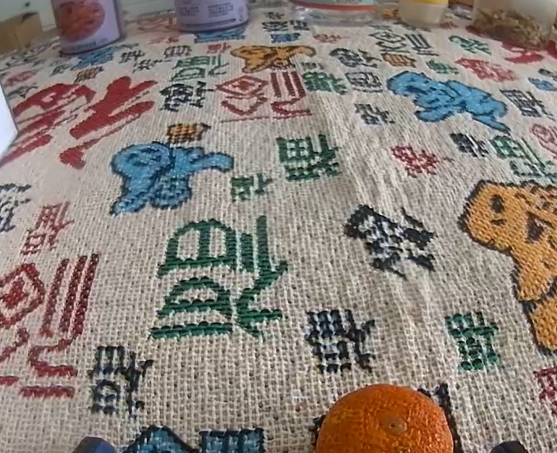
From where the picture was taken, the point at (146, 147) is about 220 mm away.
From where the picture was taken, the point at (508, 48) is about 351 mm away.
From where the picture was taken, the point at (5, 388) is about 120 mm away.
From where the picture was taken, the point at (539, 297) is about 138 mm away.
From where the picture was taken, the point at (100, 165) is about 211 mm away.
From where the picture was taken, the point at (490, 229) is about 166 mm away.
